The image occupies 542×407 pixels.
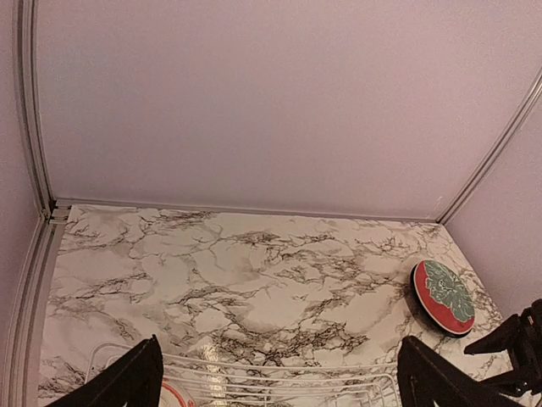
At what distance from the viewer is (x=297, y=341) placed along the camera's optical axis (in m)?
0.436

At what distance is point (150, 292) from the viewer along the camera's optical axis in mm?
412

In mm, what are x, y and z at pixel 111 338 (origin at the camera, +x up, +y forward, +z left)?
(-186, 334, 237)

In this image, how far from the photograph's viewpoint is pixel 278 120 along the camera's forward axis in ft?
1.677

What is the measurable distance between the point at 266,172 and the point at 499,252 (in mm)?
784

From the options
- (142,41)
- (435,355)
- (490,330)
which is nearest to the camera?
(435,355)

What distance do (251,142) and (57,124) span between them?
368mm

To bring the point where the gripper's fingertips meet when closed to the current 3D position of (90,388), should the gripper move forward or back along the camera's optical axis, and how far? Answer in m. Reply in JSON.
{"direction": "back", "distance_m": 0.038}

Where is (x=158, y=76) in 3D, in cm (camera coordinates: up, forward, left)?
(20.8, 39.3, 18.6)

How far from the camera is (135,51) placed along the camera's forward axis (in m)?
0.352

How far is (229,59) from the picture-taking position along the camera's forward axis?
16.04 inches

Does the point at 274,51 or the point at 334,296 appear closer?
the point at 274,51

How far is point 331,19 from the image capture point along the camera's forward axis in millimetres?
392

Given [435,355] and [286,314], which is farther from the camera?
[286,314]

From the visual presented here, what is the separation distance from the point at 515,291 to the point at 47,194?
1.254m

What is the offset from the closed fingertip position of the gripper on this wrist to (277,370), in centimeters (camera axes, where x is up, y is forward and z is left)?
(-19.2, 29.6, 0.0)

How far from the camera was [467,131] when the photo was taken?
65.9 centimetres

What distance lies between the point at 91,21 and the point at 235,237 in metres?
0.463

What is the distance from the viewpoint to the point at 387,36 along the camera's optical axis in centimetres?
42.9

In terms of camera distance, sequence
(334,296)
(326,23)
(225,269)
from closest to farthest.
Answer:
1. (326,23)
2. (225,269)
3. (334,296)

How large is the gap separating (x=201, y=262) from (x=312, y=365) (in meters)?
0.260

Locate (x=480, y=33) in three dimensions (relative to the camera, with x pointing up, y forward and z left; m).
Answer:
(0.394, 0.446, -0.460)

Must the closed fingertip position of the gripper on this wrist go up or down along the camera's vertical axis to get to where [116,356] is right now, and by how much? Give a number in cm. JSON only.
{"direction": "down", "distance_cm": 15.1}

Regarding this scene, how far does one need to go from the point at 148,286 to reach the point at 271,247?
0.834 feet

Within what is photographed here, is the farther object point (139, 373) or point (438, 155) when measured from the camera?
point (438, 155)

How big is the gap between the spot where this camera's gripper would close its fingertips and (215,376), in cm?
33.0

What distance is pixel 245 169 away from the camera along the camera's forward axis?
571 millimetres
